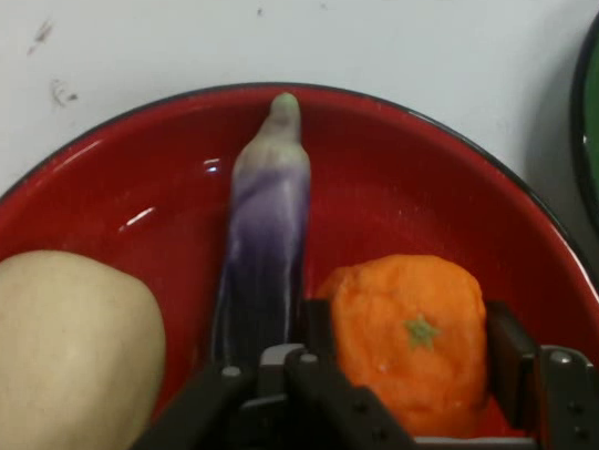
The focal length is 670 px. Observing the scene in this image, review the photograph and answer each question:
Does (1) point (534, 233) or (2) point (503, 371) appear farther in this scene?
(1) point (534, 233)

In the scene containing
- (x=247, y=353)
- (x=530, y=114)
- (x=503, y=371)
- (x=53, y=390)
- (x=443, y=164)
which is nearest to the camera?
(x=503, y=371)

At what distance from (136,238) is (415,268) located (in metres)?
0.14

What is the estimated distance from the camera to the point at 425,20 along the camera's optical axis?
0.997 ft

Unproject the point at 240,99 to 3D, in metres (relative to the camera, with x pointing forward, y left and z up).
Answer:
(0.256, 0.022, 0.048)

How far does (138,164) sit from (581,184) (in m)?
0.17

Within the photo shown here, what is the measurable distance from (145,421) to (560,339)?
140mm

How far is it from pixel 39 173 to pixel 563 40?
22.5 cm

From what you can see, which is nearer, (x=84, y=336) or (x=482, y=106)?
(x=84, y=336)

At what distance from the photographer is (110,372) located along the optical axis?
203 millimetres

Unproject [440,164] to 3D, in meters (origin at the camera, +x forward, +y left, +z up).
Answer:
(0.246, -0.052, 0.022)

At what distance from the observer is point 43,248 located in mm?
256

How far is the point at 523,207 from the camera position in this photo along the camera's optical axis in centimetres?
23.1

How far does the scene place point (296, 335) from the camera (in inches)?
8.77

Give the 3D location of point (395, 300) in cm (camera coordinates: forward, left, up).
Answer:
(17.0, -2.4, -1.9)

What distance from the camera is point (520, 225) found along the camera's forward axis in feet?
0.76

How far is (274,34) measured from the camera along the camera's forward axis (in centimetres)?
30.8

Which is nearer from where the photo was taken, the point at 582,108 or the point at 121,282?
the point at 121,282

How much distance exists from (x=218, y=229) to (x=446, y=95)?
11.4cm

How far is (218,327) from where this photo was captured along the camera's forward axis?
227 millimetres

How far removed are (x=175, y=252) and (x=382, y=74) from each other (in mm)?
119

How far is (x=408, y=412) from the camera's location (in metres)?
0.16

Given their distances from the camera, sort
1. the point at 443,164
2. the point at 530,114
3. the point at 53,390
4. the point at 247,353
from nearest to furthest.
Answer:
the point at 53,390 < the point at 247,353 < the point at 443,164 < the point at 530,114
